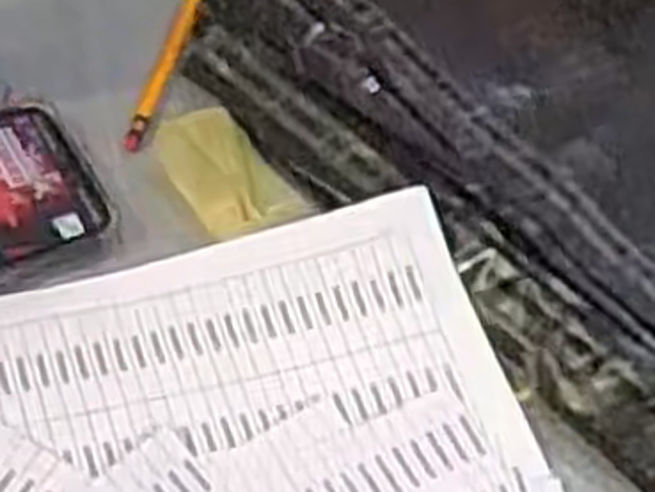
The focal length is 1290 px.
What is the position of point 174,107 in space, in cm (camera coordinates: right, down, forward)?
(-6.9, -6.3, 58.5)

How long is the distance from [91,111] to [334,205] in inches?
4.62

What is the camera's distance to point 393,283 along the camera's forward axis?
0.547 meters

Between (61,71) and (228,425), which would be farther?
(61,71)

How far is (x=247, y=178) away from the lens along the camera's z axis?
0.571 m

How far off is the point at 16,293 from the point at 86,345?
0.119ft

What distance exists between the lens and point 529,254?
0.552 meters

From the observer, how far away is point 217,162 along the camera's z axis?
22.48 inches

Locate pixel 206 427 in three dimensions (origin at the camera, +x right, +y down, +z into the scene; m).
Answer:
(-0.047, 0.070, 0.501)

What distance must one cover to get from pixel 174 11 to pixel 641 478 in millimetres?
295

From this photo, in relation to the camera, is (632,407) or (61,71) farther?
(61,71)

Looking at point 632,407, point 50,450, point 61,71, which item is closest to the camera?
point 50,450

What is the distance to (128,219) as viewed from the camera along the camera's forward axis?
21.63 inches

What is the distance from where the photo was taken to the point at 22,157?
0.545 meters

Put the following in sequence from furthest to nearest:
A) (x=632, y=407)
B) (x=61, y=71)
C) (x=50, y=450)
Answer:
(x=61, y=71) > (x=632, y=407) > (x=50, y=450)

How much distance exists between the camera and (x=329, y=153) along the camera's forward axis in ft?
1.892

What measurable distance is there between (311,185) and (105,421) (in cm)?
14.7

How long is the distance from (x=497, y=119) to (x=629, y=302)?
10.3 cm

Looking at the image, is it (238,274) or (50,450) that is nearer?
(50,450)

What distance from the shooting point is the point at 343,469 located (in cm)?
50.2

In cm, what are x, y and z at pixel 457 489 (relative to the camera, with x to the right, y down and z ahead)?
(4.9, 9.3, 50.9)

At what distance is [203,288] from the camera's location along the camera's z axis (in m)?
0.535

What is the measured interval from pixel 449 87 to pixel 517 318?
11.5 centimetres
